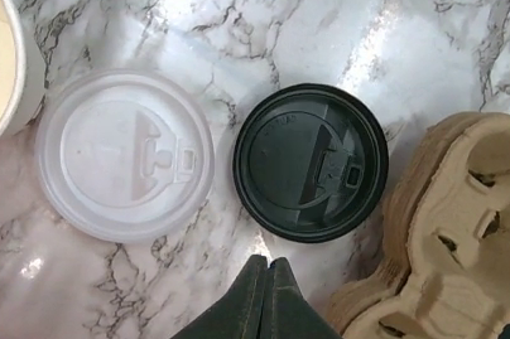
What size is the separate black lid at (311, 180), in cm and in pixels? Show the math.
Actual size ≈ 9.2 cm
Opposite edges: (311, 85), (311, 242)
Apparent size = 242 − 85 = 157 px
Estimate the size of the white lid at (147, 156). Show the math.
Actual size ≈ 9.5 cm
Opposite edges: (37, 156), (212, 156)
Apparent size = 212 − 37 = 175 px
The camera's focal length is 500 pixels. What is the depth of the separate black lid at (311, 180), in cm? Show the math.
Distance from the camera = focal length × actual size / apparent size = 500 × 9.2 / 157 = 29.3 cm
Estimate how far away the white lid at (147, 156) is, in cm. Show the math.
Distance from the camera = focal length × actual size / apparent size = 500 × 9.5 / 175 = 27.1 cm
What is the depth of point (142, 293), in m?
0.294
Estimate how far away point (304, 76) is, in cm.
29.8
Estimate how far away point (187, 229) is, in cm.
29.6
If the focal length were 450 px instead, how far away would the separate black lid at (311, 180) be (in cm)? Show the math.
Distance from the camera = focal length × actual size / apparent size = 450 × 9.2 / 157 = 26.4 cm
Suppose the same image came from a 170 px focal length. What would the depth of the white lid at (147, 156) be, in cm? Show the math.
Distance from the camera = focal length × actual size / apparent size = 170 × 9.5 / 175 = 9.2 cm
